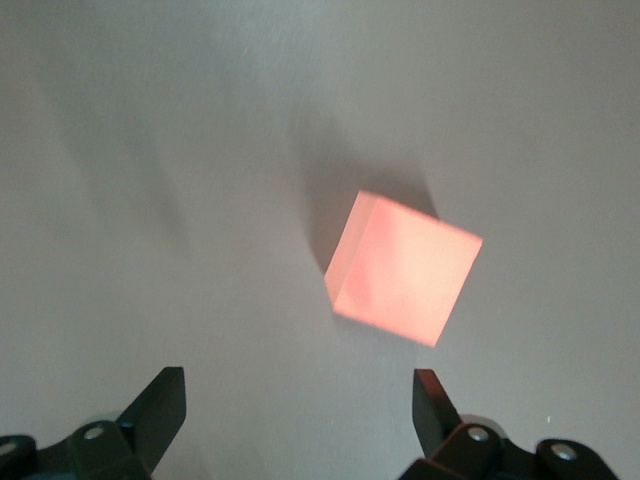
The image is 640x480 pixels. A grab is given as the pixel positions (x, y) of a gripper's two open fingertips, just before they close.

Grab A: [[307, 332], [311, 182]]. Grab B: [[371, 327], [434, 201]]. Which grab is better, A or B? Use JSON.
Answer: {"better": "B", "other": "slips"}

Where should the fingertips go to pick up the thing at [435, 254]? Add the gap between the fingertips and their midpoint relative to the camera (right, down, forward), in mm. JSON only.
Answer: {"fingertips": [[364, 330], [419, 189]], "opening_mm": 89, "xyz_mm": [40, 10, 227]}

